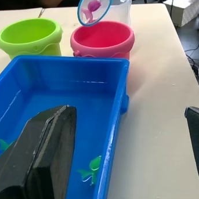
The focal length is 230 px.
Which is nearer in depth, pixel <148, 192> or pixel <60, 34>? Format: JSON
Answer:
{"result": "pixel <148, 192>"}
Depth of pixel <162, 187> from the viewer? I need it in centimeters. Format: JSON
Answer:
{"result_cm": 27.8}
For this image, determine the depth of pixel <163, 79>. I need it in centimeters. Format: JSON
Answer:
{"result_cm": 44.3}
Is pixel <150, 100> or is pixel <173, 195> the farther one from the camera? Format: JSON
Answer:
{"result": "pixel <150, 100>"}
How far into the scene is pixel <137, 126>, counting from the camera? I need it in centimeters. Format: JSON
Answer:
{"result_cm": 35.7}
How far are pixel <60, 34> and pixel <150, 100> from each other? I need it in centimeters. Format: JSON
Answer:
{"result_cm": 20.1}
